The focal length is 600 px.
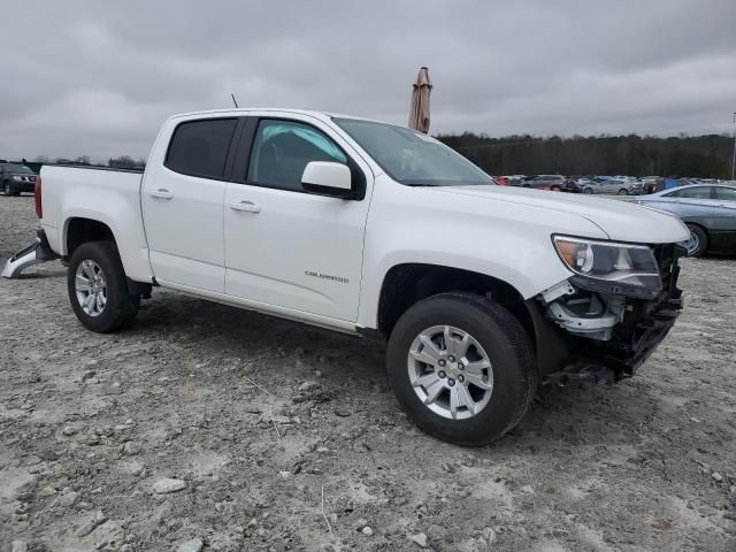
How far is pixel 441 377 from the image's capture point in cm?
323

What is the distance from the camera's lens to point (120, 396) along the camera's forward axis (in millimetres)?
3771

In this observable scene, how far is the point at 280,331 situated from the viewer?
17.0ft

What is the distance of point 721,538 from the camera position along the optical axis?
2.52 m

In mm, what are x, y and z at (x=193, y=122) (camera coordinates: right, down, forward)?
(-1308, -1153, 4508)

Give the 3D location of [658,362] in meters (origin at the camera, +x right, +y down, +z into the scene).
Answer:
(2.31, 0.69, 4.77)

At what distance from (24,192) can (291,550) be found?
2866cm

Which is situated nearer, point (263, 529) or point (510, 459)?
point (263, 529)

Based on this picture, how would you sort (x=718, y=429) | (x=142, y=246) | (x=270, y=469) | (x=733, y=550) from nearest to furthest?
(x=733, y=550) → (x=270, y=469) → (x=718, y=429) → (x=142, y=246)

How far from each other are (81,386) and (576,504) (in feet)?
10.0

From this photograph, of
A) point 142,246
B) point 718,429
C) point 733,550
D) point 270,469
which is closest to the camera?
point 733,550

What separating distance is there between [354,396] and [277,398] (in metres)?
0.50

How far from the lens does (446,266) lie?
314 cm

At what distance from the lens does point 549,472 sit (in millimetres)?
3033

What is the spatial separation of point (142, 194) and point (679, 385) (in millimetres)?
4150

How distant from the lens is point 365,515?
261cm

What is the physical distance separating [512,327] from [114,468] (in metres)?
2.06

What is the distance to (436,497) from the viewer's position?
2766 mm

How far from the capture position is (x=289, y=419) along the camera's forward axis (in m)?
3.53

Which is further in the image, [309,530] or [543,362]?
[543,362]

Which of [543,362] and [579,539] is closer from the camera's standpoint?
[579,539]

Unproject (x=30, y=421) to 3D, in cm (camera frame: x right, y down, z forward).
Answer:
(-190, 82, 337)

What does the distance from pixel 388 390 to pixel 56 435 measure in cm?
198
